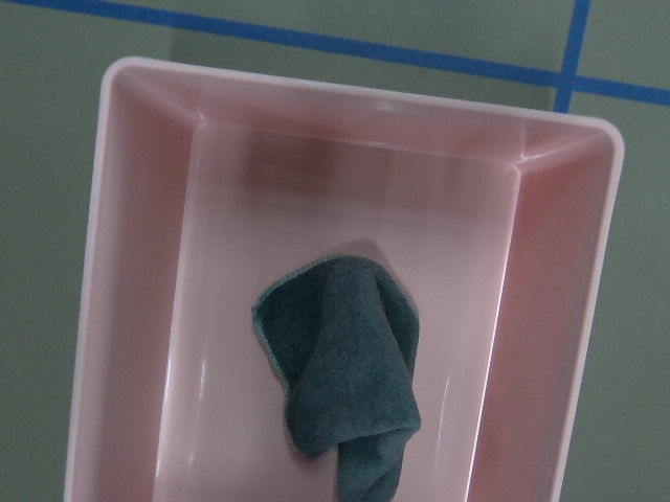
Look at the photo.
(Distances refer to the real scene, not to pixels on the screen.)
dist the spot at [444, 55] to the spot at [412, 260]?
Approx. 5.5 inches

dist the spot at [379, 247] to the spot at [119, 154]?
Approx. 6.8 inches

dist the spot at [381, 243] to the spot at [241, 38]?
Approx. 6.6 inches

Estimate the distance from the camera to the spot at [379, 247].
Approx. 13.1 inches

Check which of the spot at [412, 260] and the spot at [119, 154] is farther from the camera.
The spot at [412, 260]

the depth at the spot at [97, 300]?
Approx. 9.6 inches

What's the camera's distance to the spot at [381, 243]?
Approx. 13.1 inches

